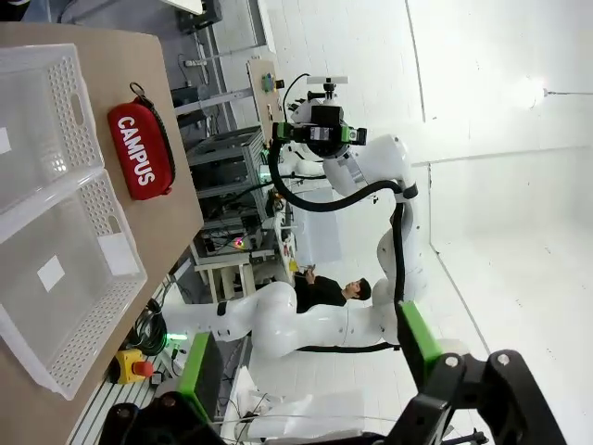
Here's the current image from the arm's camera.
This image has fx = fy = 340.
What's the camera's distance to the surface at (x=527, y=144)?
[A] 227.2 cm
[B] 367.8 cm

B

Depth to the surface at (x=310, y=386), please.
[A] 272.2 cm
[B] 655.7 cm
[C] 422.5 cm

A

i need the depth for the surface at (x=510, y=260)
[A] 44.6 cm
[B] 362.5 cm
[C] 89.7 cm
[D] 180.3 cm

B

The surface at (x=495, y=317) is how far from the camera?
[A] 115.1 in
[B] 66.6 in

A

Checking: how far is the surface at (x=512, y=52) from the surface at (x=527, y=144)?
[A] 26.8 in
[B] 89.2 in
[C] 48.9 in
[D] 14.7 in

C

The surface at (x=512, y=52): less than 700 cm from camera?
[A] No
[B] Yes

B

